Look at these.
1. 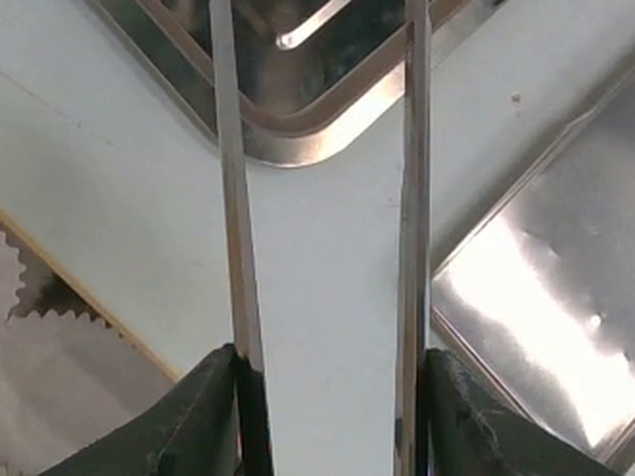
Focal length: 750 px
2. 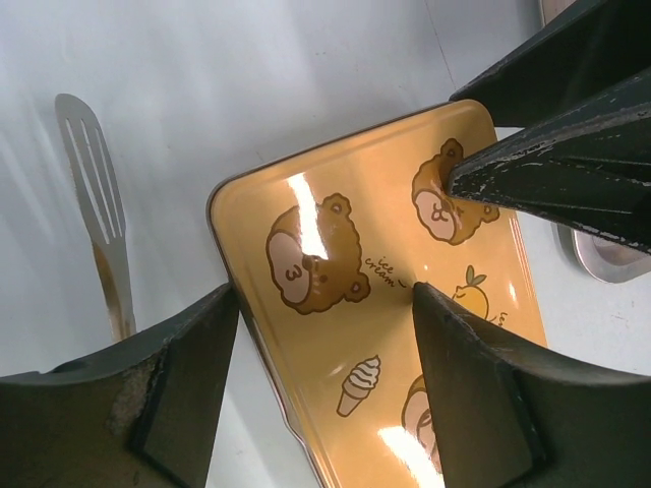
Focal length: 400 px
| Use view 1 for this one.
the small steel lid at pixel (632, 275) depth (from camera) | 31.5 cm |
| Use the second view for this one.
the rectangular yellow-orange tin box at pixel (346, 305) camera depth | 14.7 cm |
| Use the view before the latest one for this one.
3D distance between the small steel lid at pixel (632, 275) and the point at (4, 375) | 24.8 cm |
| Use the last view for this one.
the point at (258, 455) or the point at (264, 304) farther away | the point at (258, 455) |
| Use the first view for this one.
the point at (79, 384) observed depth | 25.1 cm |
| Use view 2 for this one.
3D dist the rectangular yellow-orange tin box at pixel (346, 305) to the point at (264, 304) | 3.0 cm |
